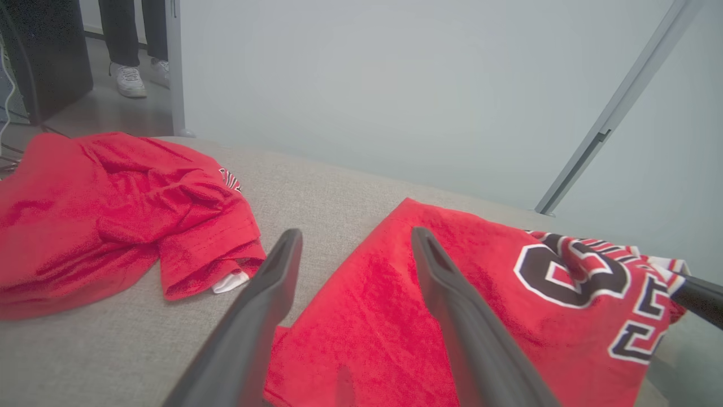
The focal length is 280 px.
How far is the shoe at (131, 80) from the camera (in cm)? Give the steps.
True span ~ 14.6 cm
Edges: (131, 66), (131, 97)
Apparent span = 97 - 66 = 31 px
Distance from the camera = focal length * true span / apparent span = 280 * 14.6 / 31 = 131.9 cm
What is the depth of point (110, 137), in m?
0.236
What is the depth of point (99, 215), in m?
0.166
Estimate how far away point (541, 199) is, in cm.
79.3
